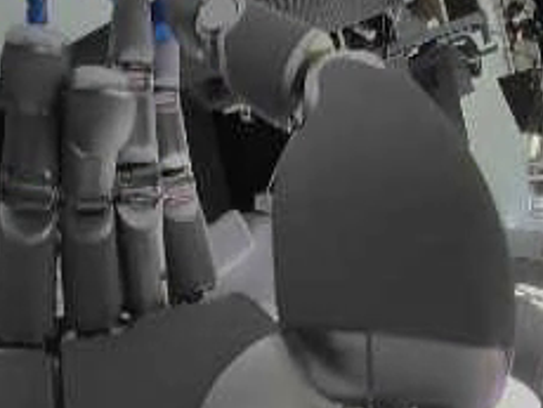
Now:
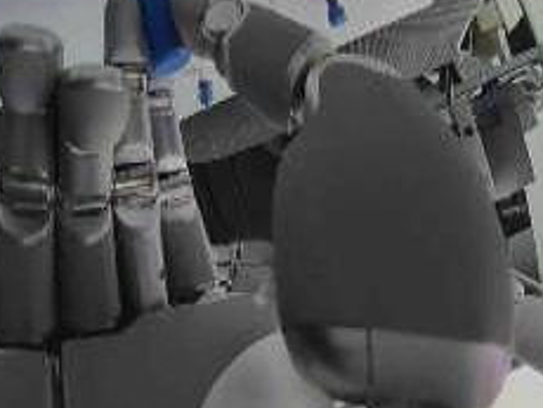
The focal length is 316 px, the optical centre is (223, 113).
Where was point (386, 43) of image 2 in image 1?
out of view
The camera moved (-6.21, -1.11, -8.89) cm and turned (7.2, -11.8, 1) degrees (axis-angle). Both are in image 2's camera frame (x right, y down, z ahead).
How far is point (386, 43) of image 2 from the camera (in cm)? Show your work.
In image 1: out of view, so can't triangulate
Depth ≈ 38.7 cm
